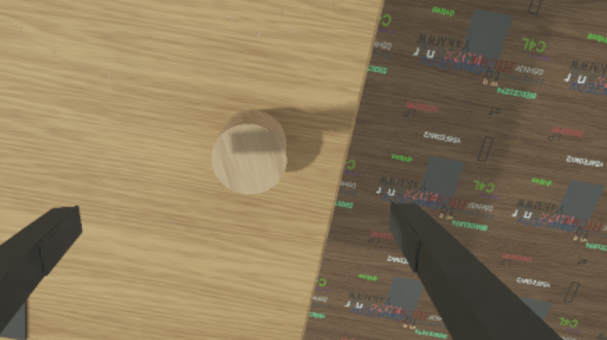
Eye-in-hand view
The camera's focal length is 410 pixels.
In the tool frame, the spot at pixel (259,272) is offset from the fingertips by 0.2 inches right, 3.3 inches down and 3.5 inches forward.
